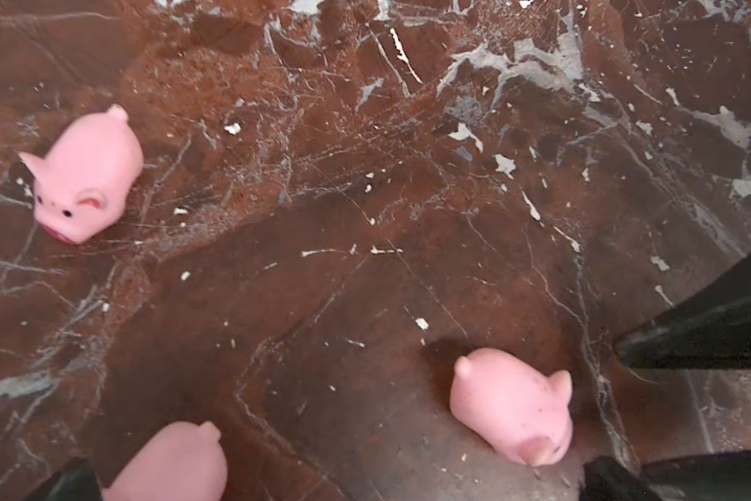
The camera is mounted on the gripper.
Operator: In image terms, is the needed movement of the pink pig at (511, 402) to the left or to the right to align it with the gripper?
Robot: Left.
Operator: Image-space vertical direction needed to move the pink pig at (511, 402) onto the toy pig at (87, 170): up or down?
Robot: Up.
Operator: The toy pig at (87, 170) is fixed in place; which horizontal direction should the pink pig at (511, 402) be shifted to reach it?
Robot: Left.
